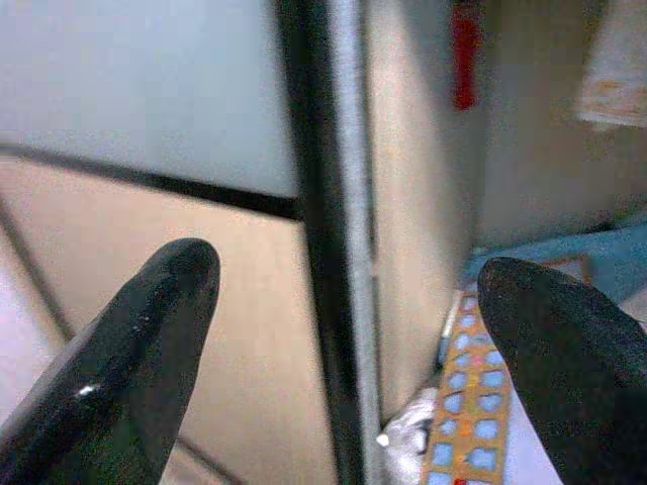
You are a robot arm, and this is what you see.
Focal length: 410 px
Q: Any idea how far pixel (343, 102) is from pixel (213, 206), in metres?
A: 0.167 m
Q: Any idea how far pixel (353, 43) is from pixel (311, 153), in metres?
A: 0.070 m
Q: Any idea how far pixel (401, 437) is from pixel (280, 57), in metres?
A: 0.492 m
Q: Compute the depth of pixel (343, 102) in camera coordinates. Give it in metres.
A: 0.254 m
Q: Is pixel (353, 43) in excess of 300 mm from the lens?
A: no
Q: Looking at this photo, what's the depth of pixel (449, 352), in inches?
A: 24.6 in
